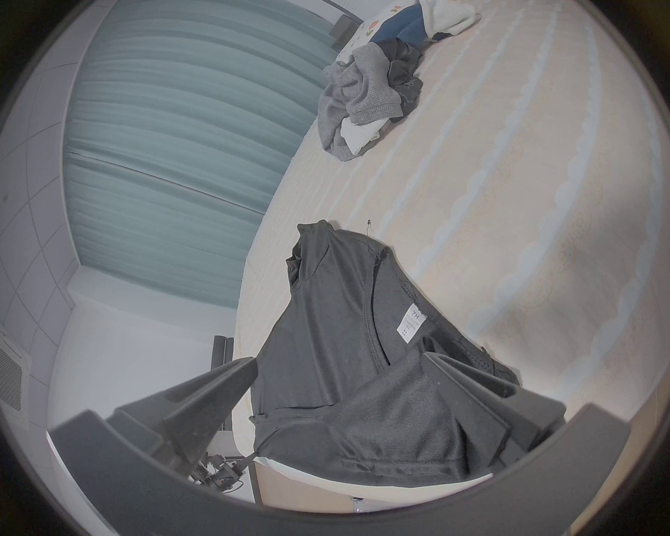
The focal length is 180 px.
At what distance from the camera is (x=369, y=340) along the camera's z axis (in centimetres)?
19.2

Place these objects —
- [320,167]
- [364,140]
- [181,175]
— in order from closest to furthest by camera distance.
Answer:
[364,140], [320,167], [181,175]

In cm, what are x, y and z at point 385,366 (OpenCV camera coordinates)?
(5.1, 9.7, 16.1)

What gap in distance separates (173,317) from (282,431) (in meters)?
2.551

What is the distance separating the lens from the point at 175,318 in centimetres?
183.4

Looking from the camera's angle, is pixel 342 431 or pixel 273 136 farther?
pixel 273 136

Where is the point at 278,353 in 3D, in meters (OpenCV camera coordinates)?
(-0.126, 0.193, 0.375)

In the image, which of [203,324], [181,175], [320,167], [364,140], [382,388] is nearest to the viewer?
[382,388]

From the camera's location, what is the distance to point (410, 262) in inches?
7.08

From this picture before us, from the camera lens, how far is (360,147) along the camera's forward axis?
292 millimetres

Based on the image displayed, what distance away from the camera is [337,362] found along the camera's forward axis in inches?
8.73

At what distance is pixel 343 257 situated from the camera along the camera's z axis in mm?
270

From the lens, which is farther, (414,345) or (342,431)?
(342,431)

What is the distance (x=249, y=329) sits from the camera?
0.714 m

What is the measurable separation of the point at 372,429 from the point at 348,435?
0.034 meters

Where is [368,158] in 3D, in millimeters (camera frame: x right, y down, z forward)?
(63, -199, 295)

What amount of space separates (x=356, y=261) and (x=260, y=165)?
1.498 meters

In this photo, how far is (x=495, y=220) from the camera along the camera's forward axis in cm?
11.4

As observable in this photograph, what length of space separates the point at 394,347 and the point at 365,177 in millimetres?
262

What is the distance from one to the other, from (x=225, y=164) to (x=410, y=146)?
1569 mm

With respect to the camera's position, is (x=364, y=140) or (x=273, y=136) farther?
(x=273, y=136)

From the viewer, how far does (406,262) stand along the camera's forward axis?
18.4cm

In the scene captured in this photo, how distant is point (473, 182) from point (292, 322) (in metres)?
0.368
